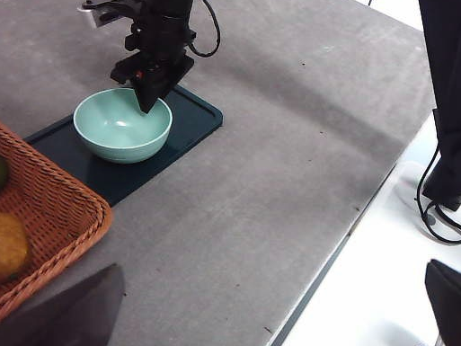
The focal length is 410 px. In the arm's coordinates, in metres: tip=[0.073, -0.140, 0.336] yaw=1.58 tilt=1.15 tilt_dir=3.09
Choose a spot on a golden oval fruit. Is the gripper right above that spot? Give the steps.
Golden oval fruit: pixel (3, 246)
Going straight down, the gripper lands: below the picture
Gap right in the picture ≈ -0.233 m
Gap up in the picture ≈ 0.167 m
Picture right, in the arm's axes = (cos(yaw), sin(yaw)) = (cos(1.58), sin(1.58)) = (-0.009, 1.000)
Picture up, in the arm's axes = (-sin(yaw), cos(yaw)) = (-1.000, -0.009)
Move = gap right × picture right + gap up × picture up = -0.233 × (-0.009, 1.000) + 0.167 × (-1.000, -0.009) = (-0.165, -0.235) m
Target = tip + move = (0.073, -0.140) + (-0.165, -0.235) = (-0.092, -0.375) m
Distance to move = √((-0.165)² + (-0.235)²) = 0.287 m
Lined up (within 0.02 m)? 0.287 ≥ 0.02, so no
